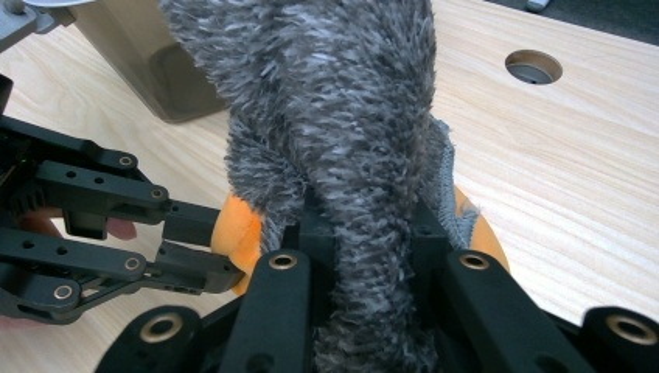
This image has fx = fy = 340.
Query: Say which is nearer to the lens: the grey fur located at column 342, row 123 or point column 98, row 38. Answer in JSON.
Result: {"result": "grey fur located at column 342, row 123"}
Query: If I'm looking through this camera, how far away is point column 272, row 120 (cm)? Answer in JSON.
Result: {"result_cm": 8.7}
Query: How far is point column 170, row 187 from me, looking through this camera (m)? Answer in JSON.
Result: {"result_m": 0.266}
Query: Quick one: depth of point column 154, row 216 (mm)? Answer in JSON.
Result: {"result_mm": 160}
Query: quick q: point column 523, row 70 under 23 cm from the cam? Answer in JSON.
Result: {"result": false}
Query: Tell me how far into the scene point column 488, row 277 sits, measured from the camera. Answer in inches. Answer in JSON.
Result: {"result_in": 2.6}
